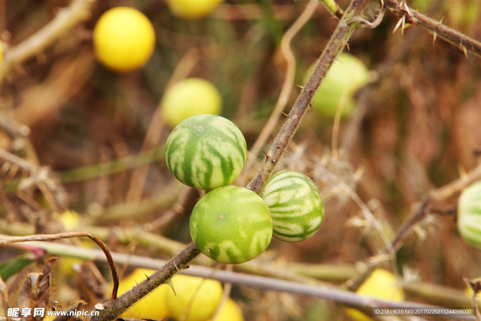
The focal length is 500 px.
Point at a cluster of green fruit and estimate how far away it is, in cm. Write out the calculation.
Pixel: (237, 205)
Opposite edges: (171, 133), (294, 241)
Span in pixels = sqrt((294 - 171)**2 + (241 - 133)**2) = 164 px
Physical span ~ 5.6 cm
Depth = focal length * physical span / span in pixels = 500 * 5.6 / 164 = 17.1 cm
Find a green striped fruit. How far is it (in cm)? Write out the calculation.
Pixel: (231, 225)
Opposite edges: (191, 219), (272, 231)
Span in pixels = sqrt((272 - 191)**2 + (231 - 219)**2) = 82 px
Physical span ~ 2.7 cm
Depth = focal length * physical span / span in pixels = 500 * 2.7 / 82 = 16.5 cm
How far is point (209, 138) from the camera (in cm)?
16.8
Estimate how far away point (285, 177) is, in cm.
17.9
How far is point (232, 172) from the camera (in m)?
0.17
